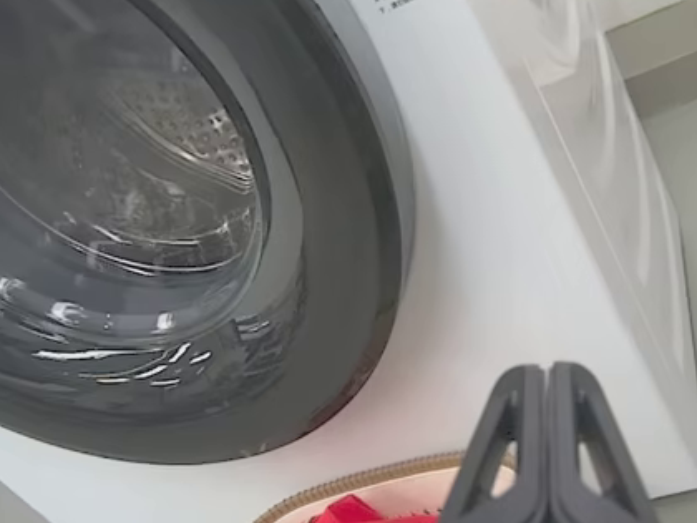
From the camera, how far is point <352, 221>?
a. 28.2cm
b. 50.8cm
b.
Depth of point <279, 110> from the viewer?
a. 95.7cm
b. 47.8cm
b.
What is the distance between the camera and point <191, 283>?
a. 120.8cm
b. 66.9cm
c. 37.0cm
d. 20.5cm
b.
